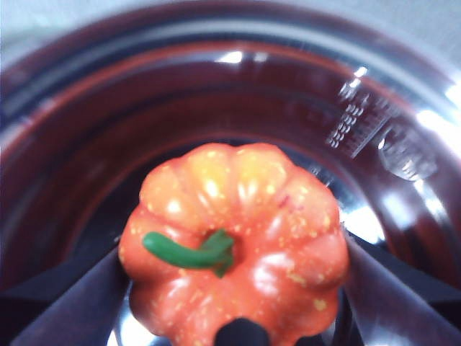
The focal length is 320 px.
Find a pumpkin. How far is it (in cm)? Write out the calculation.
Location: (238, 238)
Opposite edges: (119, 244), (346, 244)
Span in the image = 346 − 119 = 227 px
True span ≈ 7.6 cm
Depth = focal length × true span / span in the image = 320 × 7.6 / 227 = 10.7 cm
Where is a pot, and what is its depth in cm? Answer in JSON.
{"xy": [217, 80], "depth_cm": 16.9}
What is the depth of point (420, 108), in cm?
14.4
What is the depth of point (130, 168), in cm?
19.0
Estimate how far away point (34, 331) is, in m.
0.076
